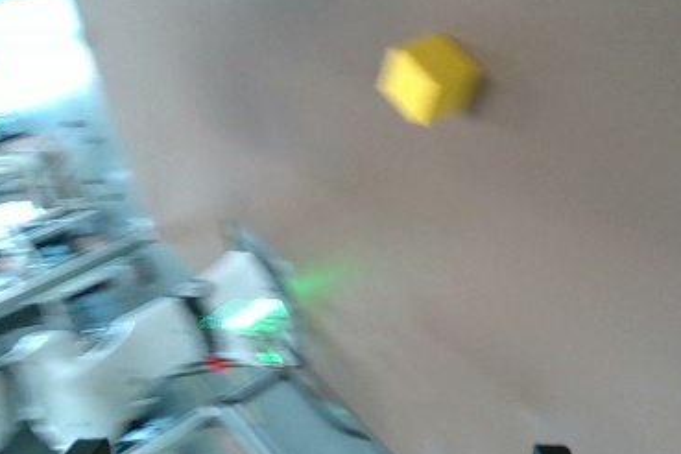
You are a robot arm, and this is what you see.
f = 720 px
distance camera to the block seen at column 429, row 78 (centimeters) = 56
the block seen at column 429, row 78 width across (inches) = 3
